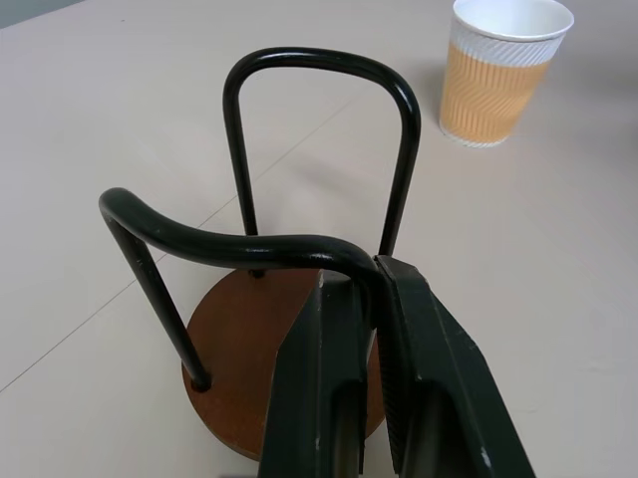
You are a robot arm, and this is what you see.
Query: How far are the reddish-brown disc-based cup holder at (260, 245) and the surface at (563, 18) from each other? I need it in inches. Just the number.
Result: 10.9
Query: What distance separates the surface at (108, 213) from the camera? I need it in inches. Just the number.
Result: 3.2
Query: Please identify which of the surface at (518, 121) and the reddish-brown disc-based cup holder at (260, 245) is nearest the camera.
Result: reddish-brown disc-based cup holder at (260, 245)
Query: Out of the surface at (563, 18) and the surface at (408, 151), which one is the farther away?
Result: surface at (563, 18)
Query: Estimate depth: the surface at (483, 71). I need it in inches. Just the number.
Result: 9.8
